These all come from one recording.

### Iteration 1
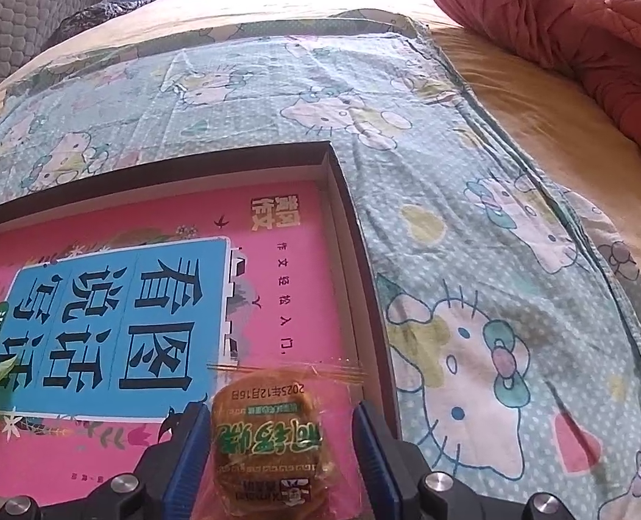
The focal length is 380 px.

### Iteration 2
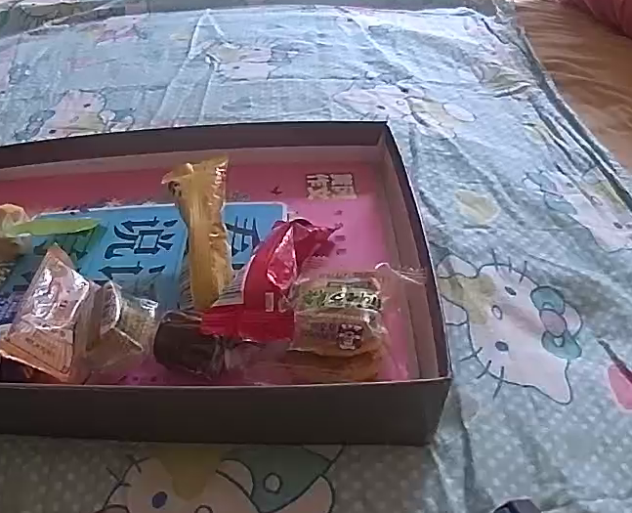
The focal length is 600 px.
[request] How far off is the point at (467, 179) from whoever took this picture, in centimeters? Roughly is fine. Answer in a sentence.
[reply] The camera sees the point at (467, 179) at a depth of 40 cm.
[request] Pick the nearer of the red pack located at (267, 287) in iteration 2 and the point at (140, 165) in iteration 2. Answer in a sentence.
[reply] Comparing the red pack located at (267, 287) in iteration 2 with the point at (140, 165) in iteration 2, the nearer to the camera is the red pack located at (267, 287) in iteration 2.
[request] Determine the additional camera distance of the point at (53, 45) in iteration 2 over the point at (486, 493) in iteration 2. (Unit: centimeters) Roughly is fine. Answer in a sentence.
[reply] From the viewpoint, the point at (53, 45) in iteration 2 is farther than the point at (486, 493) in iteration 2 by approximately 42 cm.
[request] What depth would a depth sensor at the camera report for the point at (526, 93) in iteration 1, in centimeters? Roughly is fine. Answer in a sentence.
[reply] The z-distance from the camera to the point at (526, 93) in iteration 1 is 41 cm.
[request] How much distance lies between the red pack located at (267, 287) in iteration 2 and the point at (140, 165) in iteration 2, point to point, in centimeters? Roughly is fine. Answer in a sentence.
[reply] The straight-line distance between the red pack located at (267, 287) in iteration 2 and the point at (140, 165) in iteration 2 is 20 cm.
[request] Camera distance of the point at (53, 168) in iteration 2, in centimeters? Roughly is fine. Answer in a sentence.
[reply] Along the camera's viewing axis, the point at (53, 168) in iteration 2 is 40 cm out.
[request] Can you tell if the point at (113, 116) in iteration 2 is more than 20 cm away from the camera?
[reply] Yes.
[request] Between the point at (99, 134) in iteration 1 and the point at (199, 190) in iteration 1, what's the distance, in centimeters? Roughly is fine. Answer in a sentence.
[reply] The point at (99, 134) in iteration 1 and the point at (199, 190) in iteration 1 are 19 cm apart.
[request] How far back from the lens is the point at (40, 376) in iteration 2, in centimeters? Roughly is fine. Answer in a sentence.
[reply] The point at (40, 376) in iteration 2 has a depth from the camera of 23 cm.
